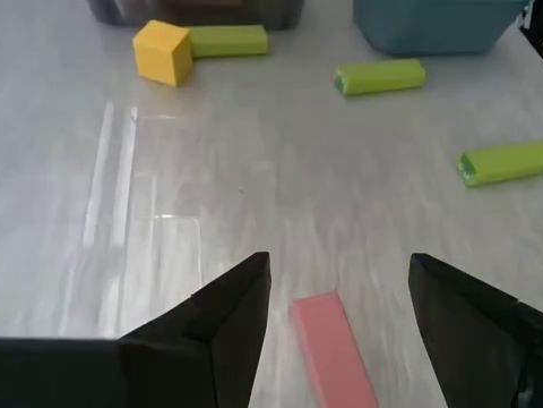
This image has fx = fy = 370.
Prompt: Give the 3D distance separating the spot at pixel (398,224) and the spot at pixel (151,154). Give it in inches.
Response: ~6.6 inches

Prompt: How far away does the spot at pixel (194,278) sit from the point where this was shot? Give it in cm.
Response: It's about 20.1 centimeters away.

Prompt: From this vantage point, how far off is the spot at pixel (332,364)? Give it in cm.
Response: Looks like 16.8 centimeters.

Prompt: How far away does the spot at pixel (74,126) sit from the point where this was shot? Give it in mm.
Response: Roughly 252 millimeters from the viewpoint.

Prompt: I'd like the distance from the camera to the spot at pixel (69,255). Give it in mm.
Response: Roughly 201 millimeters from the viewpoint.

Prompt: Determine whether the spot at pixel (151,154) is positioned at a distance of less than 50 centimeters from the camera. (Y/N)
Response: Y

